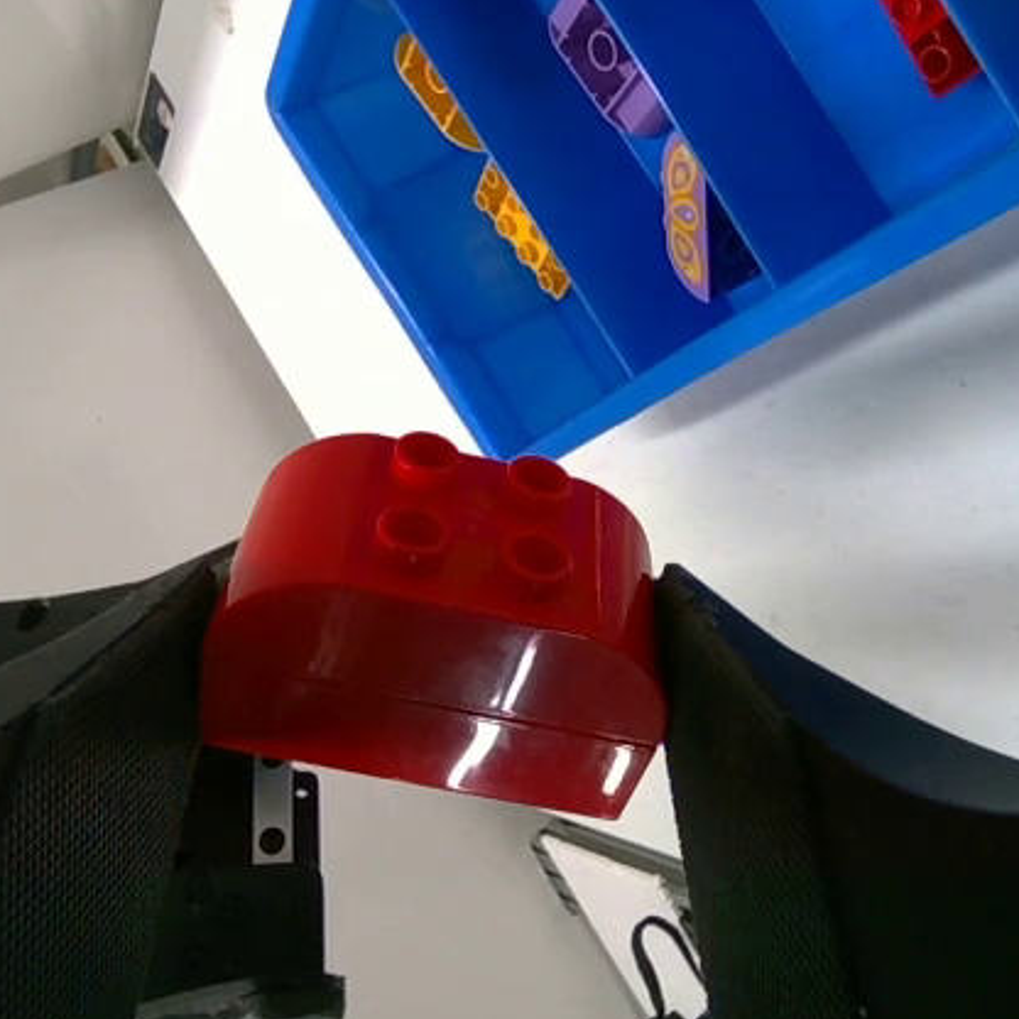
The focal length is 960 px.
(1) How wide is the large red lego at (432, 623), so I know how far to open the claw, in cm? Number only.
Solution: 5.7
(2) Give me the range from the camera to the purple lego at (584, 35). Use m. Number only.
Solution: 0.337
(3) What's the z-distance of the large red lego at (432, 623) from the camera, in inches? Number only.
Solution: 4.8
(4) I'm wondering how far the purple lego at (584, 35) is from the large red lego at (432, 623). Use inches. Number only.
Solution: 11.0
